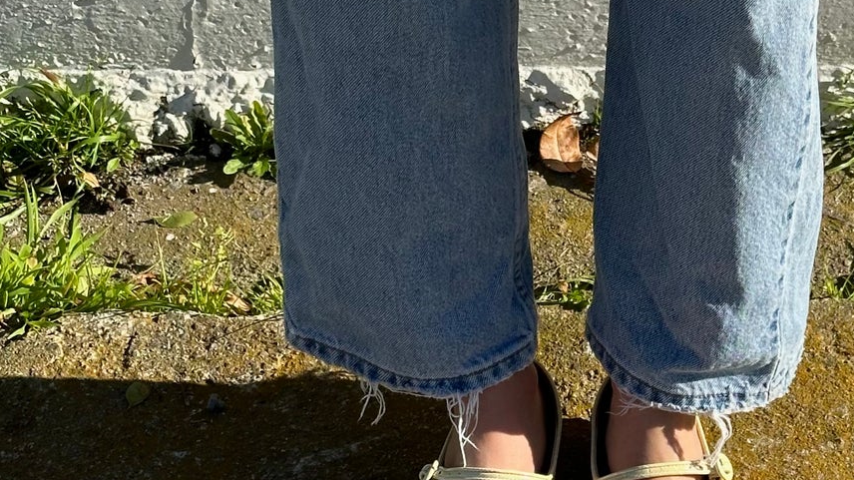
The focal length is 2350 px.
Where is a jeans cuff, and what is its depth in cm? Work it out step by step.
Pixel: (405, 379)
Edge pixels: (286, 342), (531, 361)
Apparent size = sqrt((531 - 286)^2 + (361 - 342)^2) = 246 px
Actual size: about 15.1 cm
Depth = focal length * actual size / apparent size = 2350 * 15.1 / 246 = 144.2 cm
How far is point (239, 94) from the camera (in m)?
1.899
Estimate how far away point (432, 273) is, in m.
1.399
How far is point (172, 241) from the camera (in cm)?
181.6
